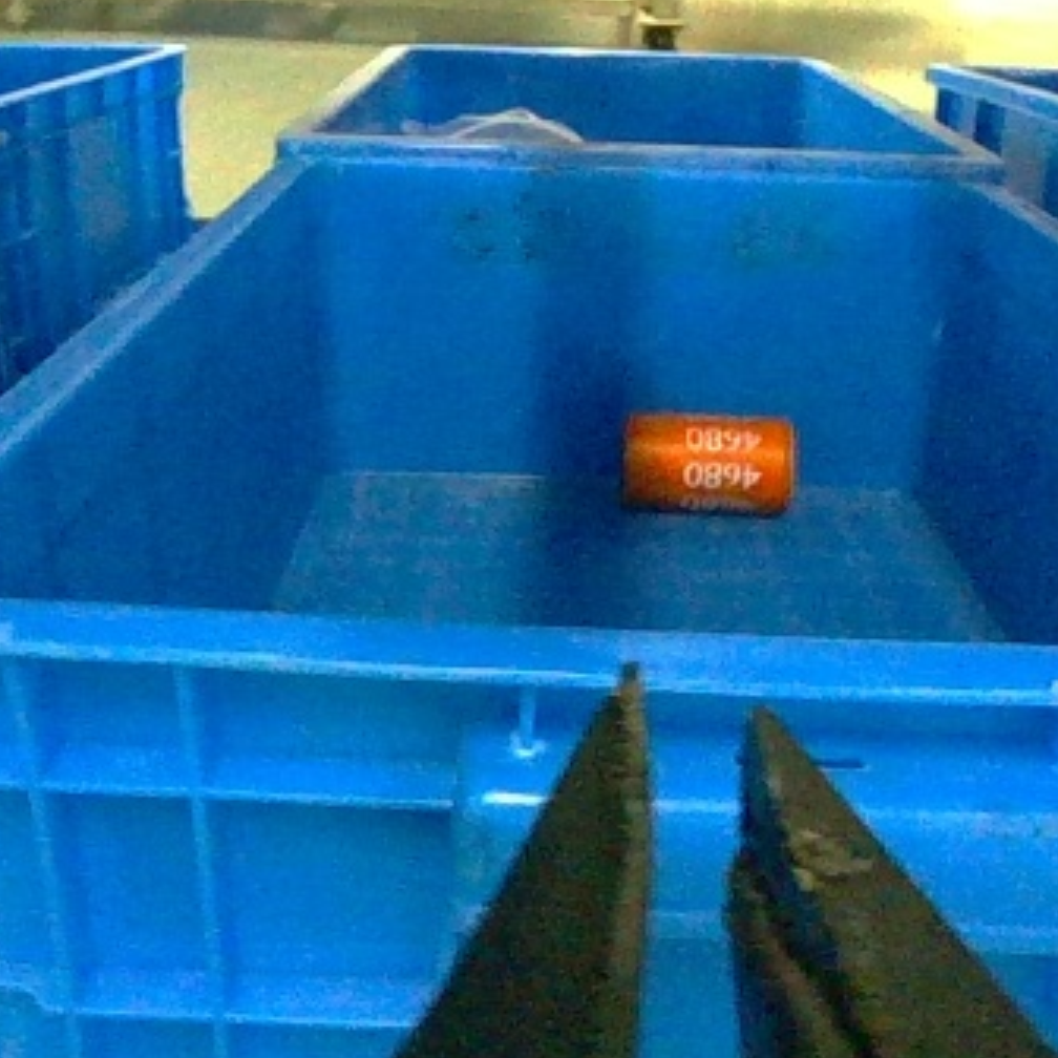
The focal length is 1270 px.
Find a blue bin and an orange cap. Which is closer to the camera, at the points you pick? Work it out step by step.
Blue bin: at (231, 647), depth ~ 18.6 cm
Orange cap: at (700, 464), depth ~ 57.8 cm
Depths: 18.6 < 57.8
Closer to the camera: blue bin
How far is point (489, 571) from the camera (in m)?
0.550
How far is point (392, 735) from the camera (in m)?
0.196
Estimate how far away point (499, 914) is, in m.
0.072
